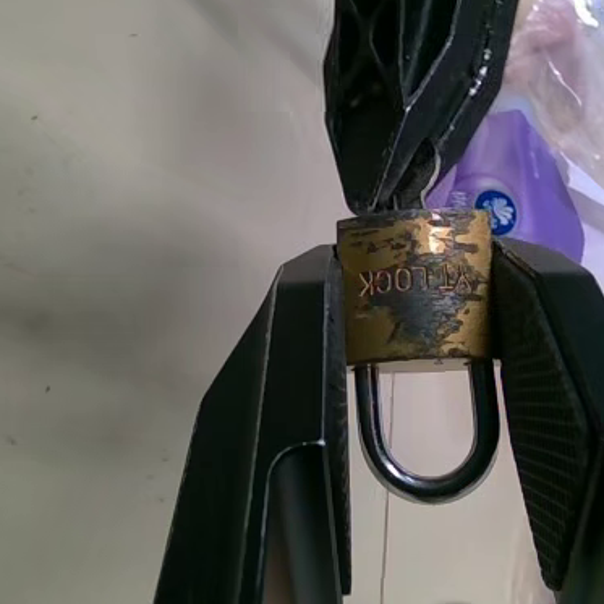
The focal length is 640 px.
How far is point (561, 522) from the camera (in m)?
0.067
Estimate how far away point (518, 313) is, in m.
0.083
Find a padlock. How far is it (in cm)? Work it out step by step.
Location: (418, 280)
Edges: (412, 211), (425, 501)
Size in the image = √((425 − 412)² + (501 − 211)²) = 290 px
Actual size ≈ 4.3 cm
Distance from the camera = focal length × actual size / size in the image = 640 × 4.3 / 290 = 9.5 cm
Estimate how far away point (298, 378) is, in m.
0.068
